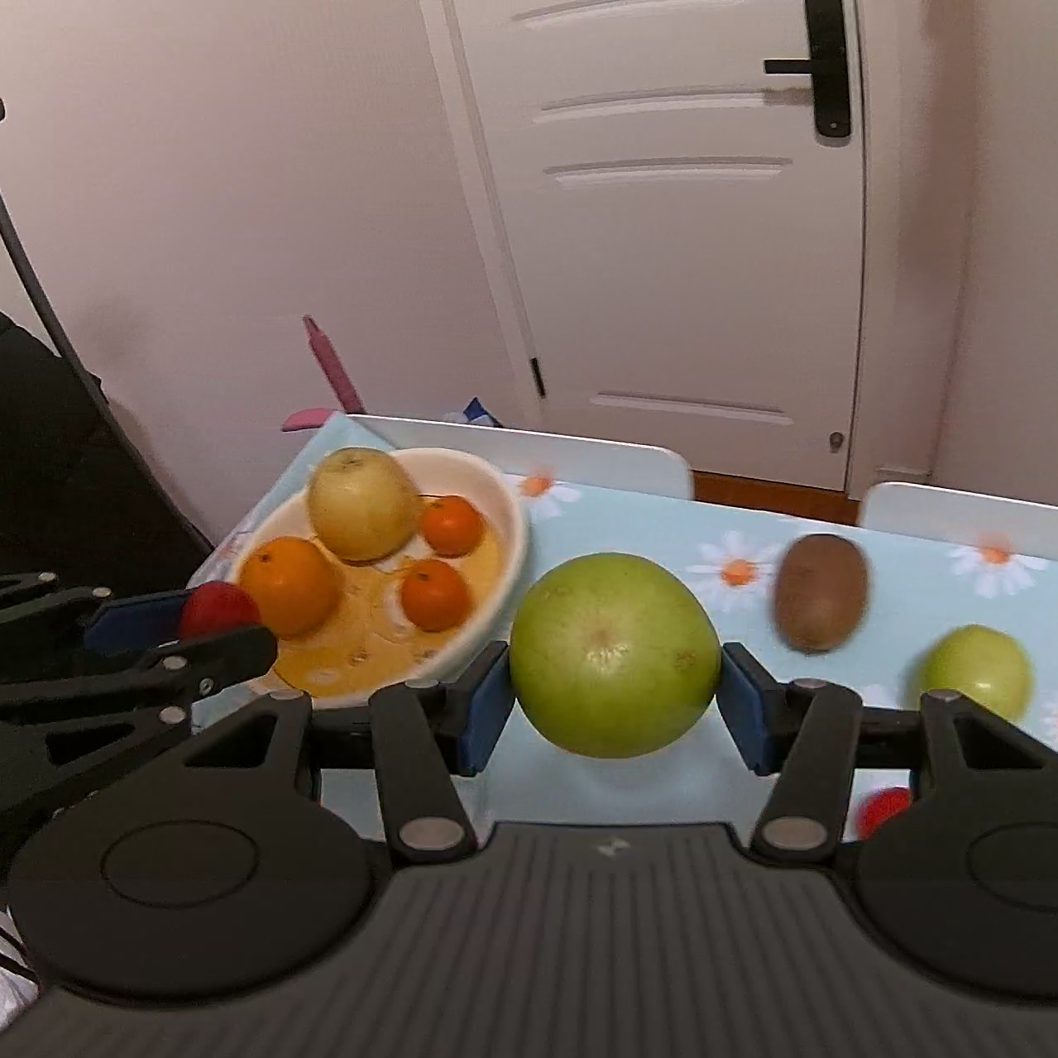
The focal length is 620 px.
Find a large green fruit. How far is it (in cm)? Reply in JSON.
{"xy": [613, 651], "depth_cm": 11.8}
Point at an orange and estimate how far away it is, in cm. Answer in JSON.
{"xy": [287, 576], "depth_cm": 31.6}
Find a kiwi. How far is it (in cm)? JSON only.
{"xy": [820, 595], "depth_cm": 28.3}
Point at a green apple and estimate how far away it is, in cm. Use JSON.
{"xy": [981, 663], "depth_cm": 22.0}
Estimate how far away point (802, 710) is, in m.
0.099
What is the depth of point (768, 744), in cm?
9.7
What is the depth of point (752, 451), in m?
1.439
